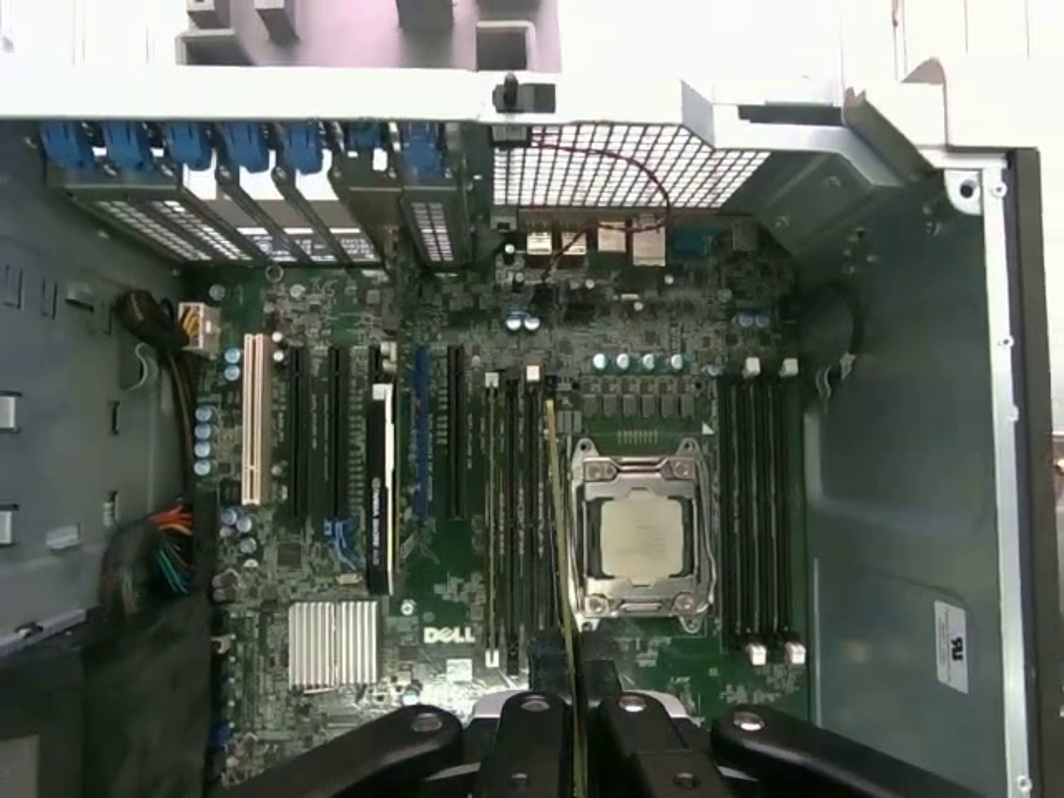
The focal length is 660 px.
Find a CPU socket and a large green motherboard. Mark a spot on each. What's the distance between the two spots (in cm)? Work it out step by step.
CPU socket: pixel (640, 544), depth ~ 34.2 cm
Large green motherboard: pixel (363, 607), depth ~ 33.3 cm
Difference across the image ~ 14.5 cm
Depth difference = 34.2 - 33.3 = 0.9 cm
Total distance = sqrt(difference across the image**2 + depth difference**2) = sqrt(14.5**2 + 0.9**2) = 14.5 cm
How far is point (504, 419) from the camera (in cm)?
34.7
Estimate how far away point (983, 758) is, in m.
0.227
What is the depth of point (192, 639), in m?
0.293
